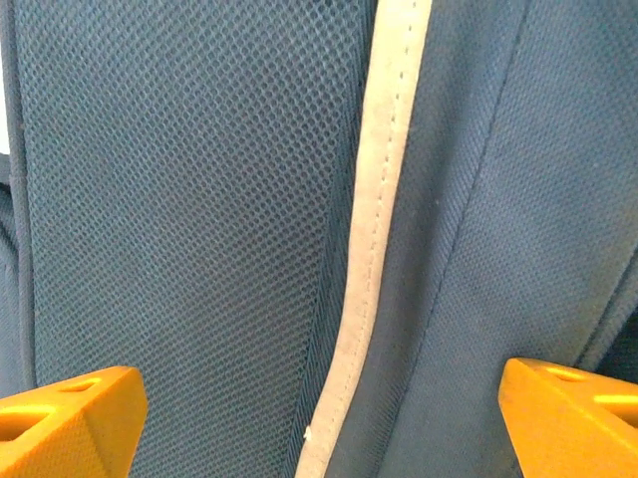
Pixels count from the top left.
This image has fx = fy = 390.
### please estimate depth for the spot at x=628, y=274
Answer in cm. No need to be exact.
8

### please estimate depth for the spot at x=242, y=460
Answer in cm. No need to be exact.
13

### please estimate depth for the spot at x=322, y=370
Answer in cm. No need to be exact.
11

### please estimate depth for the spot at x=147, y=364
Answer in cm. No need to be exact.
12

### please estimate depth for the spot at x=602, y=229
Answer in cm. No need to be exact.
8

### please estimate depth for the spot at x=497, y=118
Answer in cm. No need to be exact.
8

